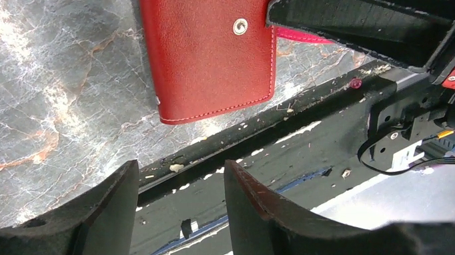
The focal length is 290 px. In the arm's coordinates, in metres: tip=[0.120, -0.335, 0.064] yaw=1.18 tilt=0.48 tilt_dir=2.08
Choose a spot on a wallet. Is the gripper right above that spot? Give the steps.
Wallet: pixel (210, 39)
Where the gripper would land: (155, 120)
Offset right in the picture ≈ 0.029 m
Offset up in the picture ≈ 0.056 m
Picture right, in the arm's axes = (cos(yaw), sin(yaw)) = (cos(1.18), sin(1.18)) = (0.381, 0.925)
Picture up, in the arm's axes = (-sin(yaw), cos(yaw)) = (-0.925, 0.381)
Move = offset right × picture right + offset up × picture up = 0.029 × (0.381, 0.925) + 0.056 × (-0.925, 0.381) = (-0.041, 0.048) m
Target = tip + move = (0.120, -0.335) + (-0.041, 0.048) = (0.079, -0.287) m
Length of the move = √((-0.041)² + 0.048²) = 0.063 m
Lined up (within 0.02 m)? 0.063 ≥ 0.02, so no
